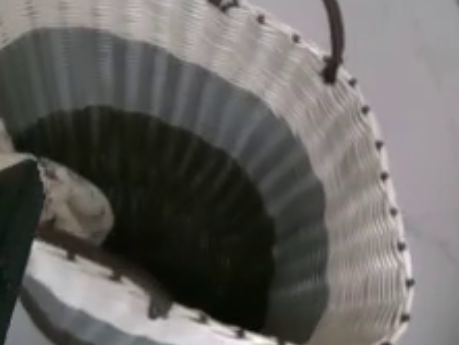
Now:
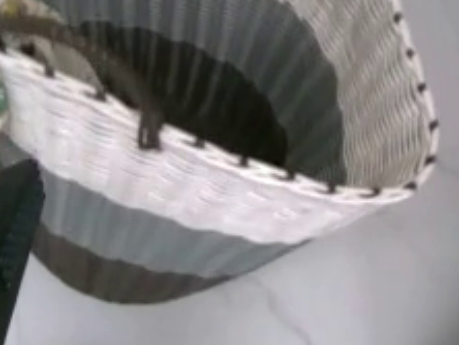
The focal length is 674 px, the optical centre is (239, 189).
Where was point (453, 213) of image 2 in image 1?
[426, 280]
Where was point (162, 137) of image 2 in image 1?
[168, 313]
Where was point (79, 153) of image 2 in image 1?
[90, 300]
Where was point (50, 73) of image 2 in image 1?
[70, 256]
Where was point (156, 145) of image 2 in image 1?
[162, 318]
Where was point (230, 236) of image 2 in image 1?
out of view
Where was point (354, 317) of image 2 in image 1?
out of view
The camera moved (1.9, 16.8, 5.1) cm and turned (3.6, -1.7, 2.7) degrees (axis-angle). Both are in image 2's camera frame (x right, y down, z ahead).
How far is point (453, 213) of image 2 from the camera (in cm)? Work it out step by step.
Same point in image 1: (426, 280)
Lens distortion: small
With the camera's turn undone = (426, 280) rotated by (-3.6, 1.7, -2.7) degrees = (455, 315)
Parallax in y = 315 - 213 = 102 px
Pixels from centre = 315 - 189 = 126 px
Depth = (focal length × move down - pixels from centre × move ahead) / parallax = (674 × 16.8 - 126 × 5.1) / 102 = (11323.2 - 642.6) / 102 = 10680.6 / 102 = 104.7 cm
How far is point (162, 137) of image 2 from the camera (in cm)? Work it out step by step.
Same point in image 1: (168, 313)
Lens distortion: small
With the camera's turn undone = (168, 313) rotated by (-3.6, 1.7, -2.7) degrees = (194, 360)
Parallax in y = 360 - 137 = 223 px
Pixels from centre = 360 - 189 = 171 px
Depth = (focal length × move down - pixels from centre × move ahead) / parallax = (674 × 16.8 - 171 × 5.1) / 223 = (11323.2 - 872.1) / 223 = 10451.1 / 223 = 46.9 cm
